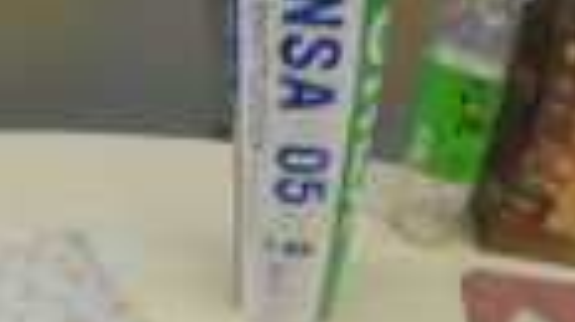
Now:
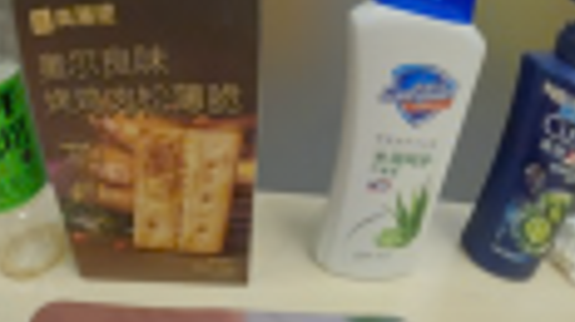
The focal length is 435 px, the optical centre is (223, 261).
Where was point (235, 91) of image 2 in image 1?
out of view
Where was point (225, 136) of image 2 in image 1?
out of view
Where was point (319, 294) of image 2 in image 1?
out of view
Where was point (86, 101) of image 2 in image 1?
out of view
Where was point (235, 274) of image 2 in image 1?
out of view
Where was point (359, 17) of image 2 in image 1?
out of view
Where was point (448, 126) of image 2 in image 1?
out of view
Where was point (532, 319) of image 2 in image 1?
out of view
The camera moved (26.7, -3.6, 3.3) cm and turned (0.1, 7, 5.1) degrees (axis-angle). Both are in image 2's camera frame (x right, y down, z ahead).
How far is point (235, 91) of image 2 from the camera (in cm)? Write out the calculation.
Same point in image 1: out of view, so can't triangulate
Depth by eye ~ 19.3 cm
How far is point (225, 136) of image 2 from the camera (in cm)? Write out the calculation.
Same point in image 1: out of view, so can't triangulate
Depth by eye ~ 21.1 cm
